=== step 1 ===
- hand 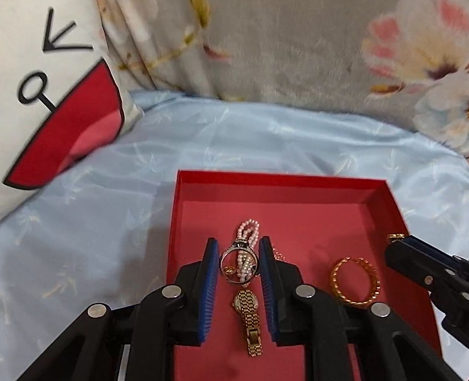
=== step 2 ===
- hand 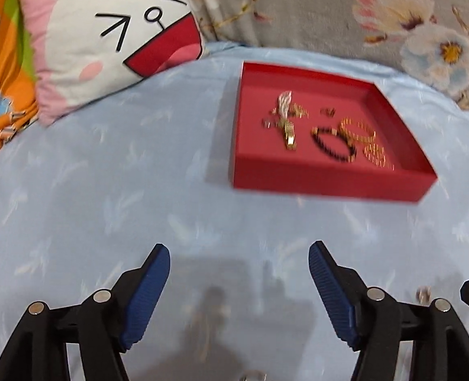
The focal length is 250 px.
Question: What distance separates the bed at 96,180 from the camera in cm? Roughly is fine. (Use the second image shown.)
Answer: 25

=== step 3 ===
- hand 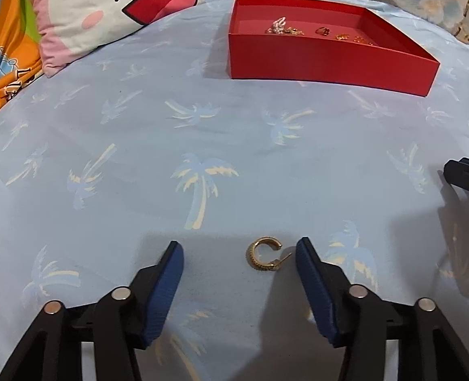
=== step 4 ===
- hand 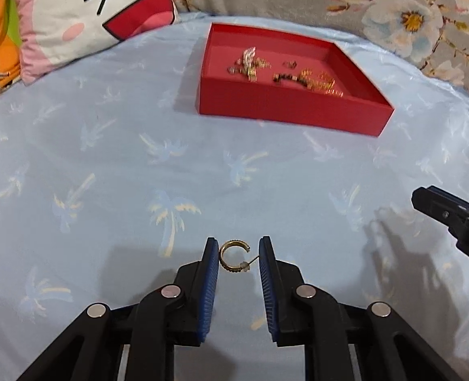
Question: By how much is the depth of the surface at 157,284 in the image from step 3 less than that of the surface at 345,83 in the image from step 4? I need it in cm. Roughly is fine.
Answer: 29

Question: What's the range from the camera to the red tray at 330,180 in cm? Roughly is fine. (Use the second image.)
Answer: 24

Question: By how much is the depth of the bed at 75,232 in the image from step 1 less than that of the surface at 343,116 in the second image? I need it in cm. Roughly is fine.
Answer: 14

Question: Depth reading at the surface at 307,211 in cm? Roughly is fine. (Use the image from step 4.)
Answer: 20

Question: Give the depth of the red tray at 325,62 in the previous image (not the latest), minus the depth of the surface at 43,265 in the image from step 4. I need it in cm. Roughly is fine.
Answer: 7

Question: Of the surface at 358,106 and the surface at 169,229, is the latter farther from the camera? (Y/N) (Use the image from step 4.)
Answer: N.

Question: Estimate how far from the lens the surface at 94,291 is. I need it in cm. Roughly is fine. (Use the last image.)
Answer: 14

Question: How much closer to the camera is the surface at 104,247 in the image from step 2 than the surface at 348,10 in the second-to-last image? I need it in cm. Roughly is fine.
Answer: 13

